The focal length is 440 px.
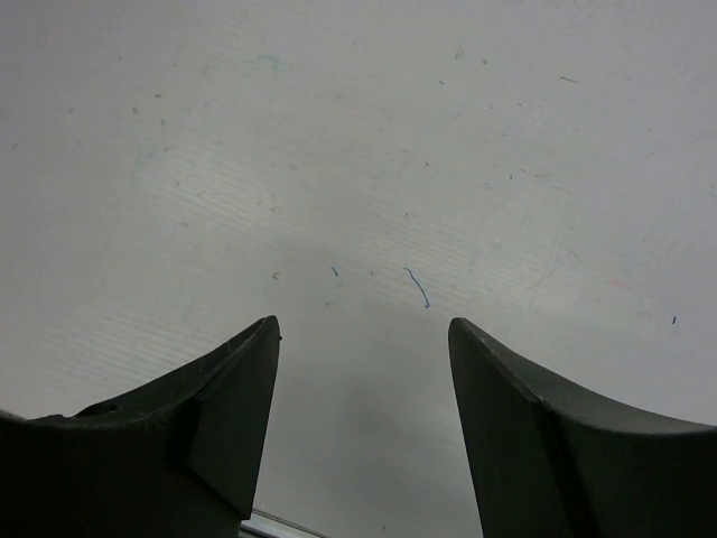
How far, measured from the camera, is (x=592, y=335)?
229 mm

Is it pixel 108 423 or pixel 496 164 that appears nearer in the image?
pixel 108 423

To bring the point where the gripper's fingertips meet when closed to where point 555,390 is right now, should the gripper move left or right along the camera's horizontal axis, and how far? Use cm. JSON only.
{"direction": "right", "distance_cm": 3.8}

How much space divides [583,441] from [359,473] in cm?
18.6

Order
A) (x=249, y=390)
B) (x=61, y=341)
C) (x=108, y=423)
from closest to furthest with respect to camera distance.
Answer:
(x=108, y=423) → (x=249, y=390) → (x=61, y=341)

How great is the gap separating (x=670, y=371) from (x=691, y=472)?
8.82 inches

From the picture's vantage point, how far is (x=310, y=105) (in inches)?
9.65

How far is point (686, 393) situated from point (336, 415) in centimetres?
18.1

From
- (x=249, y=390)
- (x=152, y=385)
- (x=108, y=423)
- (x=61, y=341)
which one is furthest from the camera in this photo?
(x=61, y=341)

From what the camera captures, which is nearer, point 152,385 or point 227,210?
point 152,385

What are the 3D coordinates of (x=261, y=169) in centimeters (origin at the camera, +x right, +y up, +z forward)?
(-5.8, 5.8, 24.2)

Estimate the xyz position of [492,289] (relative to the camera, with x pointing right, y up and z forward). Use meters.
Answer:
(0.066, -0.007, 0.233)

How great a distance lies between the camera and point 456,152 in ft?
0.791

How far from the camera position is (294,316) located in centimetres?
23.3

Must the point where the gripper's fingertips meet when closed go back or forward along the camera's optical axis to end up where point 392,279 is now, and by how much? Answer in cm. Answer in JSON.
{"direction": "forward", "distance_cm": 8.5}

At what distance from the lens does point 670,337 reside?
229 millimetres

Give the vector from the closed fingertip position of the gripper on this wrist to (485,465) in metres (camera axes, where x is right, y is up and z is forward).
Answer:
(0.030, -0.028, -0.043)

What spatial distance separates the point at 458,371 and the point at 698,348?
171 millimetres

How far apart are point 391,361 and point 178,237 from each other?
0.435ft

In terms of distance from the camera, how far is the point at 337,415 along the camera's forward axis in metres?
0.227

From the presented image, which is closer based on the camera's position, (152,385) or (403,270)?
(152,385)

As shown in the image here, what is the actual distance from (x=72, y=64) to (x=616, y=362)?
343 millimetres

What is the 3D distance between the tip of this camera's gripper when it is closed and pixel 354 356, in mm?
84

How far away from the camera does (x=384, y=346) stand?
230 millimetres

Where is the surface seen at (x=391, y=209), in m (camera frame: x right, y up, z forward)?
(0.013, 0.036, 0.238)

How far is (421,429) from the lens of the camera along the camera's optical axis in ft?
0.740

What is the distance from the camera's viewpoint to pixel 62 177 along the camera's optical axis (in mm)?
243
